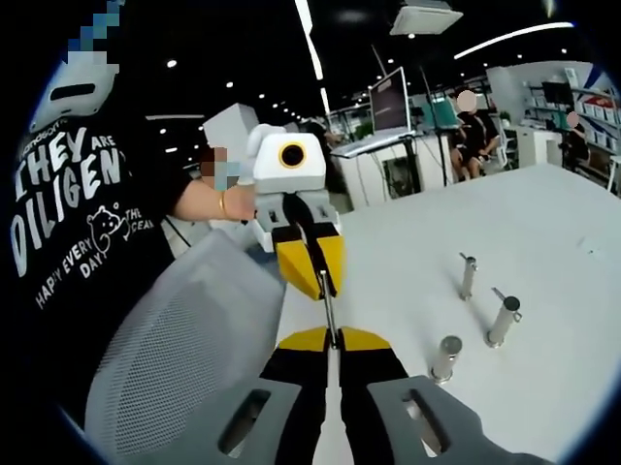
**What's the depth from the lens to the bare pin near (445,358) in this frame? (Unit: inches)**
4.7in

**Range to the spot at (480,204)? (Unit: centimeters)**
39.2cm

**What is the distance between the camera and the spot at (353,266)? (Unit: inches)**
14.2in

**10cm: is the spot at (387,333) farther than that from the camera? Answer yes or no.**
yes

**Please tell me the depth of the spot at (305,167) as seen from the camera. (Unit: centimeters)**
19.7cm

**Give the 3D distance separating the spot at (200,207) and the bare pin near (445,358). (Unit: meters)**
0.407m

